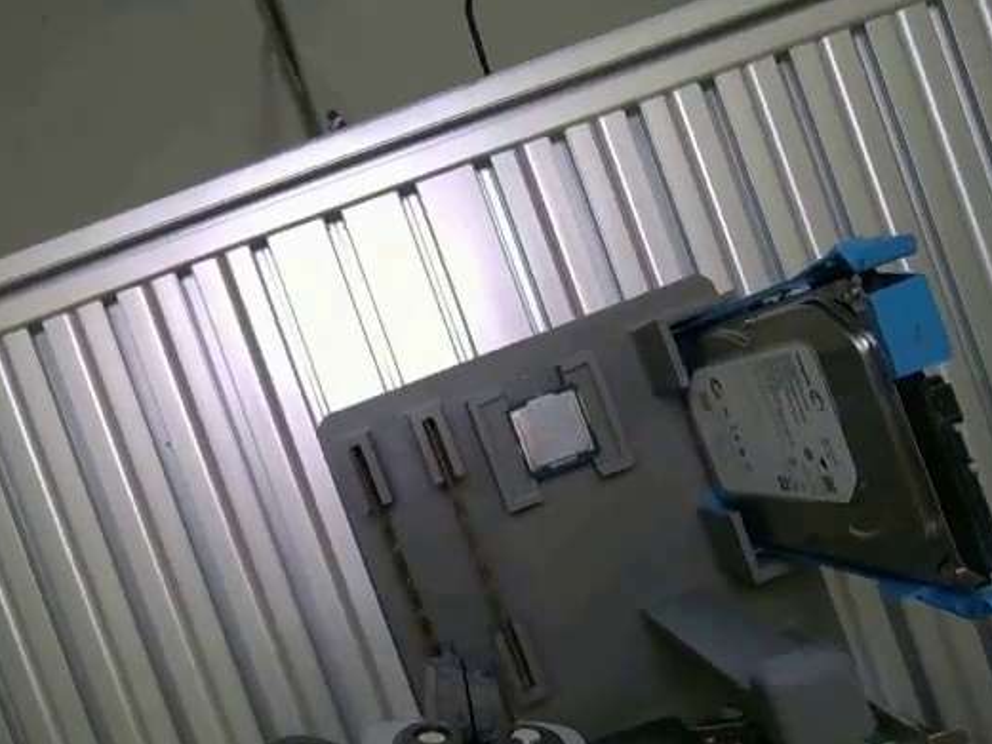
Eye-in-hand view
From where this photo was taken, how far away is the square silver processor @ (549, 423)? The square silver processor @ (549, 423) sits about 35.4 centimeters away.
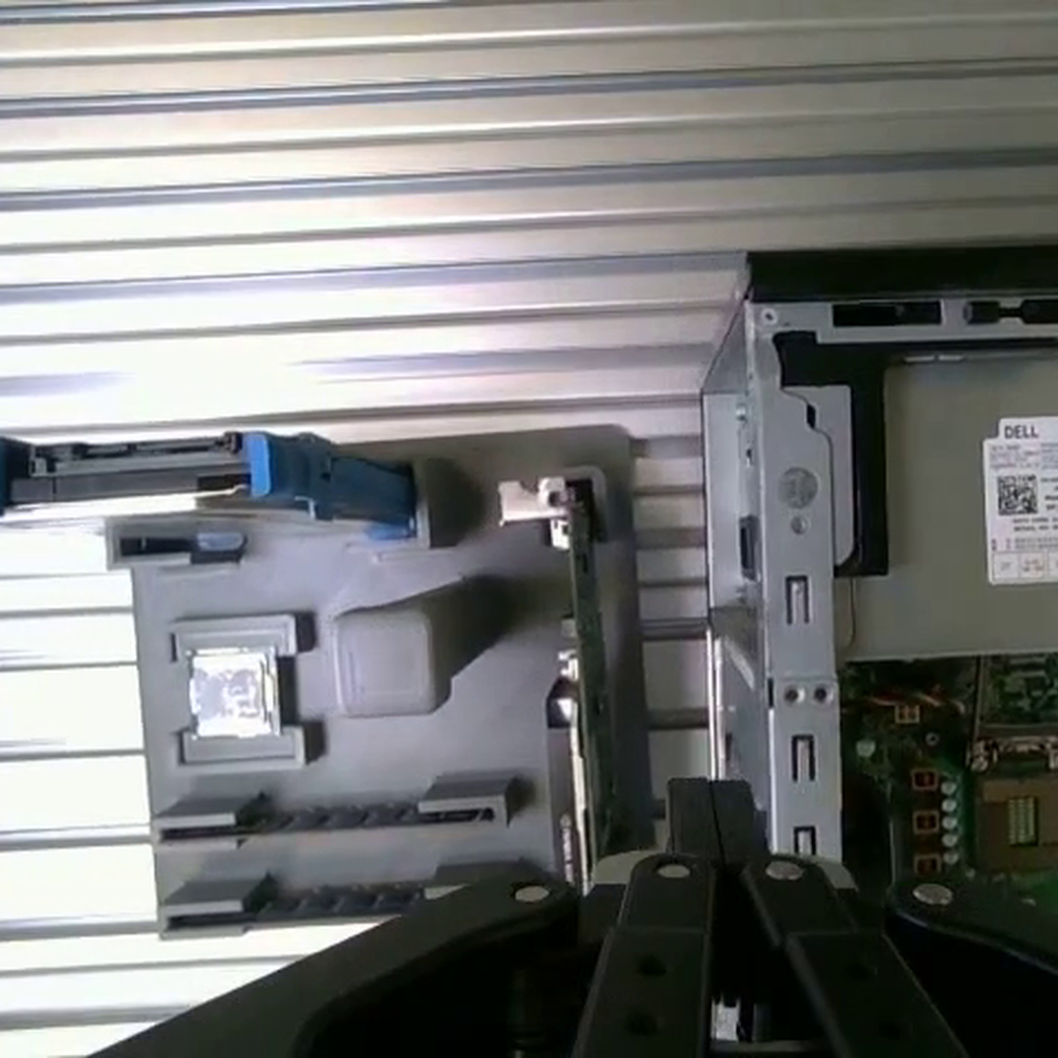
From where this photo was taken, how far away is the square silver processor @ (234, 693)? The square silver processor @ (234, 693) sits about 35.9 centimeters away.
